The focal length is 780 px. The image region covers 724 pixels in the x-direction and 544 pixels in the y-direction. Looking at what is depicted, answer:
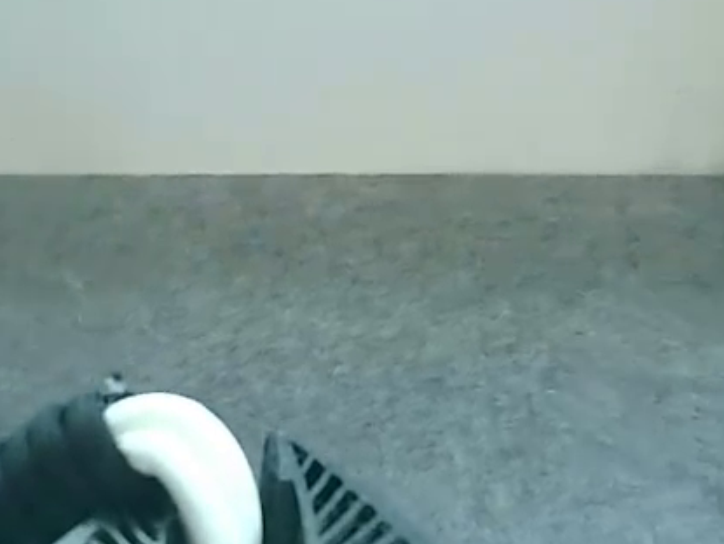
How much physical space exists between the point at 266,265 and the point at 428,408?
127 millimetres

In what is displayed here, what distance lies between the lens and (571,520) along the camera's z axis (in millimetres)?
328

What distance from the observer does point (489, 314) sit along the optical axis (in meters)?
0.41

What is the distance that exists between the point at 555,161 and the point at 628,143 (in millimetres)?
44

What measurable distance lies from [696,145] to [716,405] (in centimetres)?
19.7

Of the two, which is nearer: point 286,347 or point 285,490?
point 285,490

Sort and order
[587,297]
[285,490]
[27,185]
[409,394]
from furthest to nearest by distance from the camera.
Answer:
1. [27,185]
2. [587,297]
3. [409,394]
4. [285,490]

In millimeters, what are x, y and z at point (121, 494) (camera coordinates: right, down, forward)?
(-33, 30, 105)

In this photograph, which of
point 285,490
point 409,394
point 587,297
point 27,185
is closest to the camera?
point 285,490

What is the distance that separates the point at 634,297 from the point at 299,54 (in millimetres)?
222

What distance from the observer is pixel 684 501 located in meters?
0.34

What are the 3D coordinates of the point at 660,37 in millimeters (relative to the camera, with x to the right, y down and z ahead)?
(165, -130, 457)

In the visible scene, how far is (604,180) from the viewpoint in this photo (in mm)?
492

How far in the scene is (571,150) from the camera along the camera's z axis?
49.8cm

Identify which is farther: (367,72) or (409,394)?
(367,72)

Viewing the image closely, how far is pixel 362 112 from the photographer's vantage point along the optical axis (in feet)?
1.53

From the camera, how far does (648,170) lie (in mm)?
510

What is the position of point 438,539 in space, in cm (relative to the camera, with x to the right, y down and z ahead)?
(3.1, 10.9, 31.9)

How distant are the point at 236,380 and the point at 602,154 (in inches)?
10.79

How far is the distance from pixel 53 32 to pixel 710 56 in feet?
1.20

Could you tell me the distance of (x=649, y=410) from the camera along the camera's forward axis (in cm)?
37.0

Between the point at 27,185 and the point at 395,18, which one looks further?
the point at 27,185

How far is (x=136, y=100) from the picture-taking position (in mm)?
449
